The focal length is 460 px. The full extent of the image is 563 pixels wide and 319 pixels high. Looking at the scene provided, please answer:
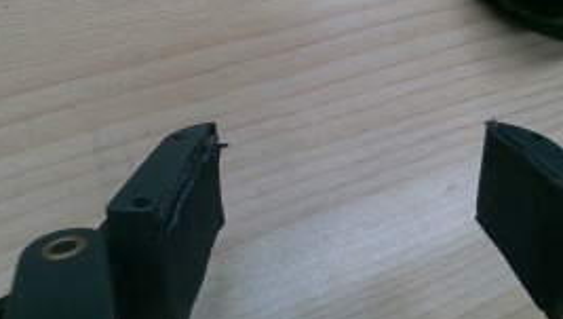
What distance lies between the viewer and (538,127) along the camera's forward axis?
166mm

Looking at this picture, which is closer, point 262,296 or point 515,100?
point 262,296

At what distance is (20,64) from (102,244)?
125 millimetres

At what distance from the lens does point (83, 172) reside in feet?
0.483

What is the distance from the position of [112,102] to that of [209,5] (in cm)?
5.7

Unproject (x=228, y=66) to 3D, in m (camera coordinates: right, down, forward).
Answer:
(-0.019, -0.035, 0.170)

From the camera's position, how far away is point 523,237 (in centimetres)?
8.3

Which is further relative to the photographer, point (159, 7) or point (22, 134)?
point (159, 7)

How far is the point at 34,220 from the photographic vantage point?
0.139 metres

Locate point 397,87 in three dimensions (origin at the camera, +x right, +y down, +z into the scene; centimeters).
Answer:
(4.4, -2.7, 17.0)

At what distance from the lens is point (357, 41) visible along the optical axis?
7.05 inches

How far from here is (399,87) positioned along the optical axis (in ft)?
0.557

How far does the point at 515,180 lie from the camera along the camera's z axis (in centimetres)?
8.4

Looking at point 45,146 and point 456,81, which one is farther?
point 456,81

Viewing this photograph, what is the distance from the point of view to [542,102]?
17.1 cm

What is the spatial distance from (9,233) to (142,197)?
87 mm

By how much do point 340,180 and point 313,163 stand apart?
0.011 m

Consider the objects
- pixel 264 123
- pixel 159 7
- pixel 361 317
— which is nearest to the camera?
pixel 361 317

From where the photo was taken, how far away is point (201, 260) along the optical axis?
0.289 feet

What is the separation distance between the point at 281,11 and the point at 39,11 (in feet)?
0.306

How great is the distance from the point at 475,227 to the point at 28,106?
0.153 m

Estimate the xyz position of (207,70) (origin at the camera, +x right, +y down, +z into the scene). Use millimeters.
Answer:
(-27, -33, 168)

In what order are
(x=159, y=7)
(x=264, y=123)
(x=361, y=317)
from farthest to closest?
(x=159, y=7) > (x=264, y=123) > (x=361, y=317)
